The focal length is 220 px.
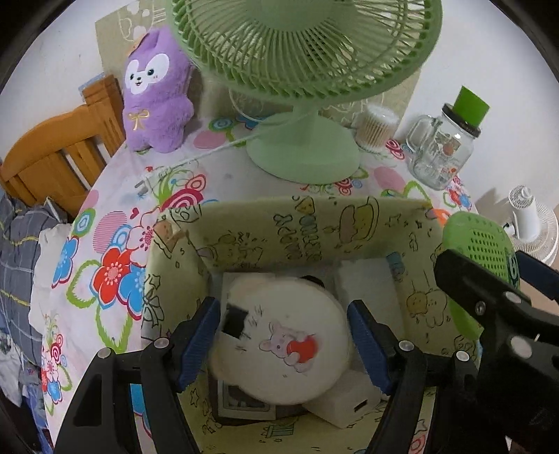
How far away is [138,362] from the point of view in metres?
0.062

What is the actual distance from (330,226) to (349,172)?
6.86 inches

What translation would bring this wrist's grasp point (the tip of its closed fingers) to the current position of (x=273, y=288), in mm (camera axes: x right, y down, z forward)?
(-4, -10, -12)

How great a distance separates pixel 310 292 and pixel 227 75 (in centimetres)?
18.9

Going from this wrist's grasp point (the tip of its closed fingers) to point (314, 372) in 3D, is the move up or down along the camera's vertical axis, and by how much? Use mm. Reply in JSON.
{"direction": "down", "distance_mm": 32}

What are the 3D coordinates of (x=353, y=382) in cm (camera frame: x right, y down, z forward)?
(4.4, 8.5, 10.8)

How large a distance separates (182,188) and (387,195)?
27.8cm

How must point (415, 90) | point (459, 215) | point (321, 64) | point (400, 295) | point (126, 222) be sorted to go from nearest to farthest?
point (459, 215), point (321, 64), point (400, 295), point (126, 222), point (415, 90)

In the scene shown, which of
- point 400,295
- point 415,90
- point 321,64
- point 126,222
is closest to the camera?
point 321,64

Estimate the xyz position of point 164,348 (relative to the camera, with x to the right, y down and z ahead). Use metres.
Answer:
(-0.046, 0.041, 0.067)

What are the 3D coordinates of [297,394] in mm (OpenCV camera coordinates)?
(8, 77, 91)

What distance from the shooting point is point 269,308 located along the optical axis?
113mm

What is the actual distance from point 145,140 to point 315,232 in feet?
1.011

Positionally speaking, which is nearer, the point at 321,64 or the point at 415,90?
the point at 321,64

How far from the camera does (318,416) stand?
109 millimetres

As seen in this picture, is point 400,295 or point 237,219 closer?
point 237,219

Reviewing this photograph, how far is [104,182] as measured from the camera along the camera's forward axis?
0.822 ft

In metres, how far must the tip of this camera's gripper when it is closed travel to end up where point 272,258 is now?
0.044

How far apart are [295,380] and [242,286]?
6.0cm

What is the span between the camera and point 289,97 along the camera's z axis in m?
0.164

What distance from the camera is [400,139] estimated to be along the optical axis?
1.190 ft

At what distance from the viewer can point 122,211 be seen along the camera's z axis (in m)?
0.227

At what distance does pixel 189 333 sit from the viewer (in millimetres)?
78

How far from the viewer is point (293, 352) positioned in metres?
0.102

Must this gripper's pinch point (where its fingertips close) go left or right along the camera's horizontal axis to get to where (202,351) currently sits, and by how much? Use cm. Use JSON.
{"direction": "left", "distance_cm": 3.5}

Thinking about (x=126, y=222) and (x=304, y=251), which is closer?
(x=304, y=251)

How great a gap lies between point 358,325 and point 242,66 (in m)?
0.191
